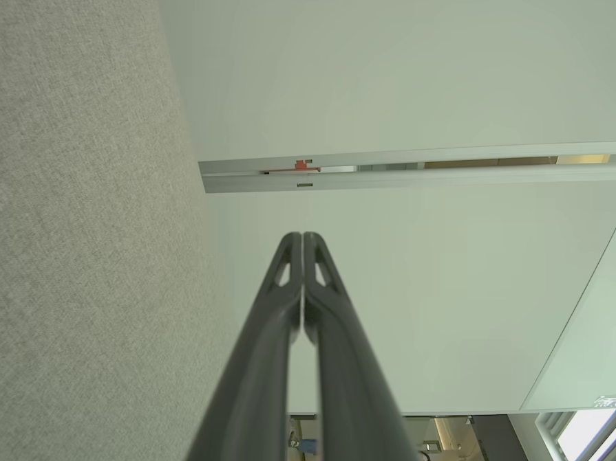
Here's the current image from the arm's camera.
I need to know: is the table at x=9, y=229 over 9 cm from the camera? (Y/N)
Y
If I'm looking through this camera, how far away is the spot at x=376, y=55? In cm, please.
62.1 cm
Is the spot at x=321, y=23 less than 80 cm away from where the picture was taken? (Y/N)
Y
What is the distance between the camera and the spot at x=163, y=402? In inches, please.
11.5 in
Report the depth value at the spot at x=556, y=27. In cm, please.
59.6 cm
